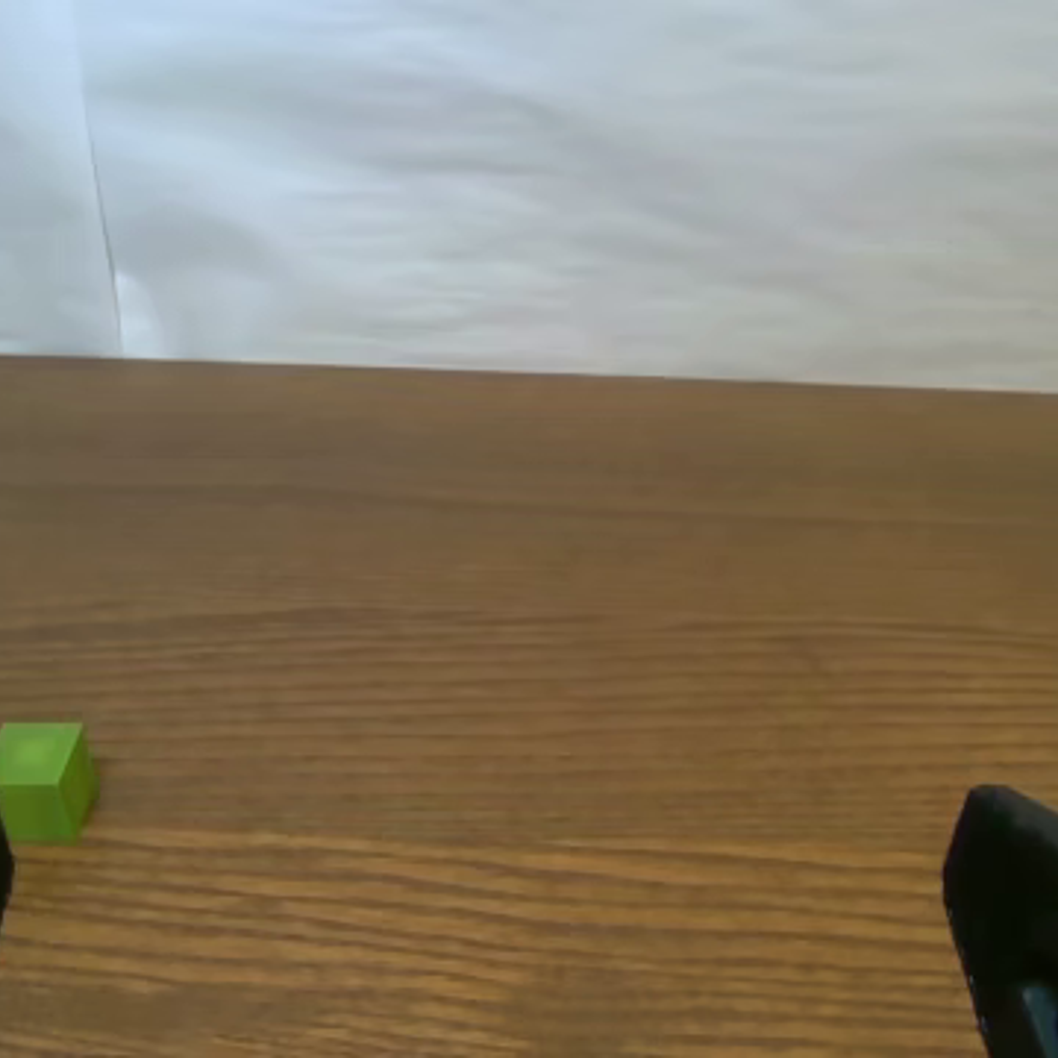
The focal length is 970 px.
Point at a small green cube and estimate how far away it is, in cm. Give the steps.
Pixel: (42, 774)
Edge pixels: (38, 724), (38, 841)
Size in the image = 841 − 724 = 117 px
True size ≈ 3.7 cm
Distance = focal length × true size ÷ size in the image = 970 × 3.7 ÷ 117 = 30.7 cm
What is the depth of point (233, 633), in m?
0.399
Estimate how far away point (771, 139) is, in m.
0.550
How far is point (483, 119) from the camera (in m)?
0.548
